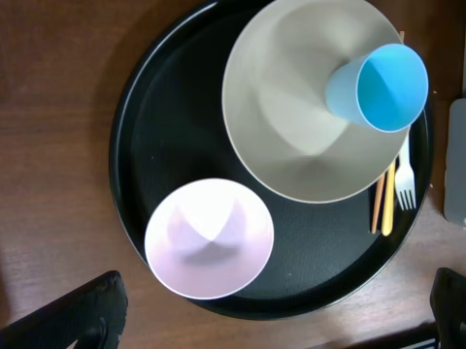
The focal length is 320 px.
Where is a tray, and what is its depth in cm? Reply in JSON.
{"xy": [171, 150], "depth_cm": 32.0}
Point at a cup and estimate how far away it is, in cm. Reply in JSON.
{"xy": [376, 87], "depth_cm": 33.4}
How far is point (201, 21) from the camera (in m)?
0.298
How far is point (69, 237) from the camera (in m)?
0.308
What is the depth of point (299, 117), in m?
0.353
